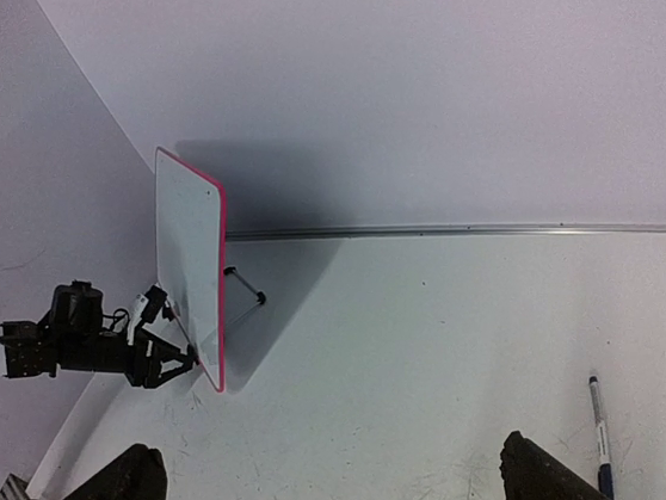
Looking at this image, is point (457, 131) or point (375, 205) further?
point (375, 205)

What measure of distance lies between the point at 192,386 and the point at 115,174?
1.710 ft

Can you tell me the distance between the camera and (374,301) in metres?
0.602

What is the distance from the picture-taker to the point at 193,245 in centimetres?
55.8

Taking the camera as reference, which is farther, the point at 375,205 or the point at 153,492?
the point at 375,205

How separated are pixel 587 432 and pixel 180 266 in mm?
598

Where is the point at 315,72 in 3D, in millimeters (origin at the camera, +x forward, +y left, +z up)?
(560, 25, 258)

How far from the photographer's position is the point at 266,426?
1.682 ft

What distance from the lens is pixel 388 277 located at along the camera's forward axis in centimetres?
62.7

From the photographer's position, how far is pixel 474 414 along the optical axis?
1.357ft

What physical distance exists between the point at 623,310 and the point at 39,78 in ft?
3.569

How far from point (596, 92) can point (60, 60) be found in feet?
3.207

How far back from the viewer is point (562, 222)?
560mm

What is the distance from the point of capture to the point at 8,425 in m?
0.598

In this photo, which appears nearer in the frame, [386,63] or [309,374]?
[386,63]

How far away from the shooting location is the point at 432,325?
20.78 inches

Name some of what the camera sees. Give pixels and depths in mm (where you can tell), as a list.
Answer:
- wire stand (245, 285)
- whiteboard (189, 264): 584 mm

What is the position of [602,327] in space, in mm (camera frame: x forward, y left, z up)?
(413, -322, -90)
